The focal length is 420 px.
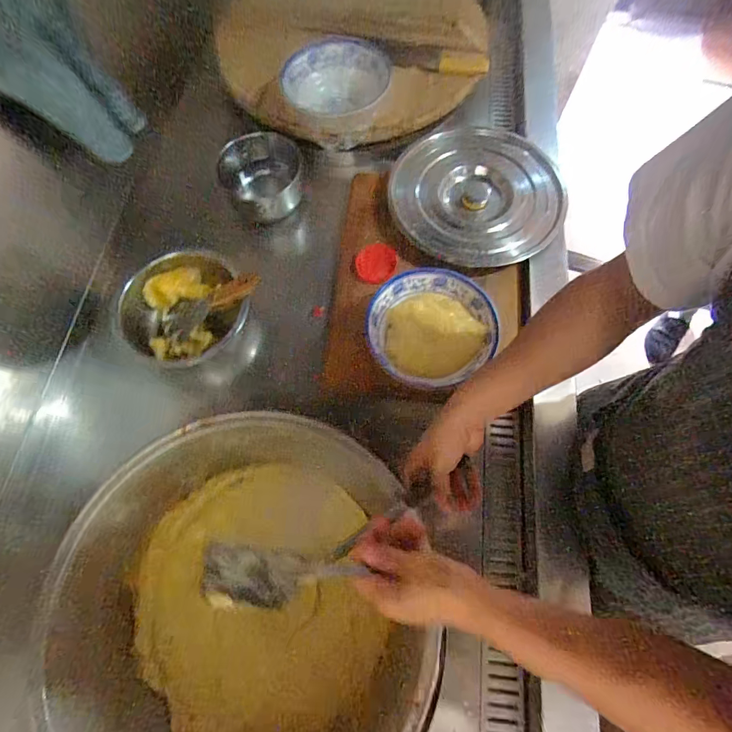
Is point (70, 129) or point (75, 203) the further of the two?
point (75, 203)

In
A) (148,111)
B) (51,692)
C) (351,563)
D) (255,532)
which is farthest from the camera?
(255,532)

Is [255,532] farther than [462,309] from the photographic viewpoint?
Yes

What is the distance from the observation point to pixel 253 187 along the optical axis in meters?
0.832

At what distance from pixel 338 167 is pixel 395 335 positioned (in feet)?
1.479

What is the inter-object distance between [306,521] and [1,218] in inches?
28.41

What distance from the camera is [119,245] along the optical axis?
745mm

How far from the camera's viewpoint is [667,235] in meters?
0.338

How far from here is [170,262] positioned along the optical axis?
0.692m

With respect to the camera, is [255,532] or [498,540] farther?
[255,532]

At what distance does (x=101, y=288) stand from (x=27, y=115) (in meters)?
0.284

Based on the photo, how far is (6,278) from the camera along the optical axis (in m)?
0.708

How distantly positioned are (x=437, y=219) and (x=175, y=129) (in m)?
0.454

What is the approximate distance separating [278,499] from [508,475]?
423 mm

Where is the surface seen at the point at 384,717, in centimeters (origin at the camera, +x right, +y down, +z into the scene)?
(2.3, 43.4, 51.3)

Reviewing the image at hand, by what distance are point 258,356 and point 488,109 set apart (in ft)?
2.492

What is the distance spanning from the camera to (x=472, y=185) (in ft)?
2.544

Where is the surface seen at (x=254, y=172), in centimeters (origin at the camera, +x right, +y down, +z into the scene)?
(-22.1, -38.2, 81.8)

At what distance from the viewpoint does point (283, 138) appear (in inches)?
31.46

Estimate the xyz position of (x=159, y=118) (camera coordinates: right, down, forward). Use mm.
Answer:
(-323, -387, 651)

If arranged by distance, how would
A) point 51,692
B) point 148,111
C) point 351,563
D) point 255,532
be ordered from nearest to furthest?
point 351,563, point 51,692, point 148,111, point 255,532

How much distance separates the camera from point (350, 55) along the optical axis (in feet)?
2.636

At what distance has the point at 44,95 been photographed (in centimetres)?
56.3
